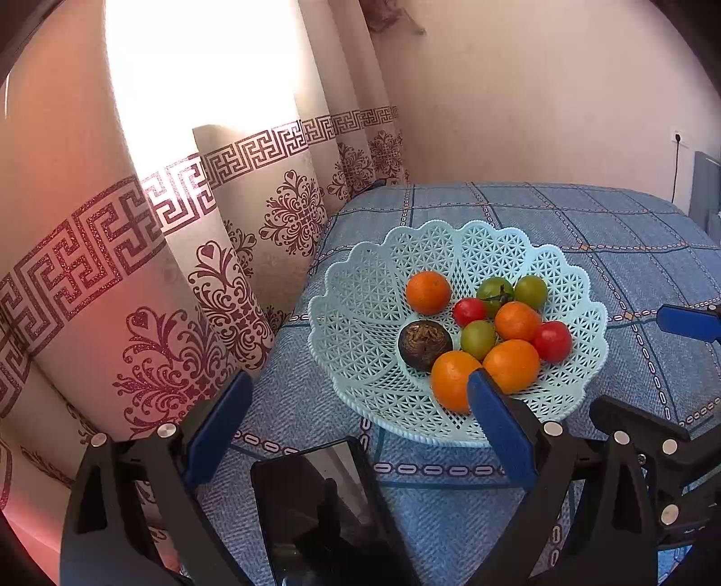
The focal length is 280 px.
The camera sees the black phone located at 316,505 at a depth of 12.6 cm.
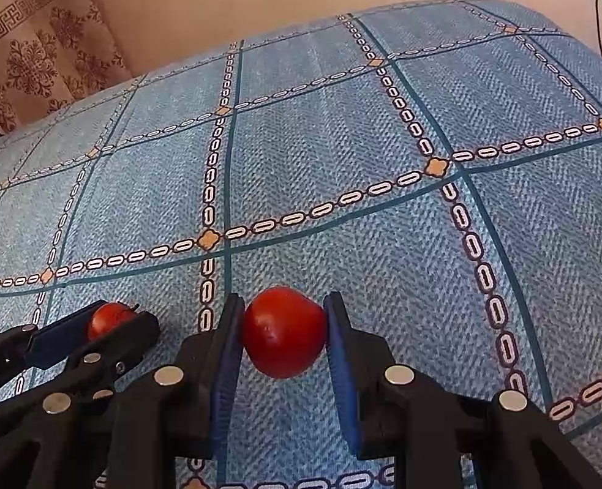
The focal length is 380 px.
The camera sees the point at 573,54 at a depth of 21.2 cm.
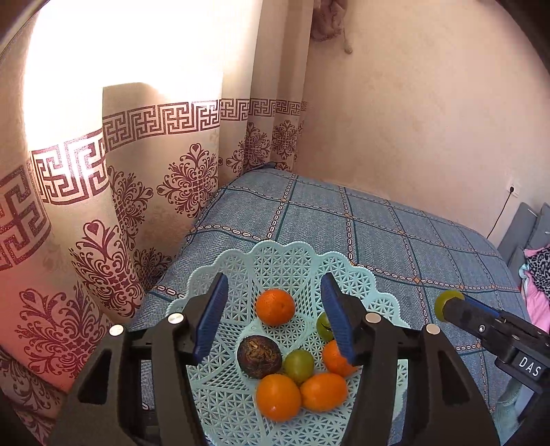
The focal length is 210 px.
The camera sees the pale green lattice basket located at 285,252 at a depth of 22.9 cm.
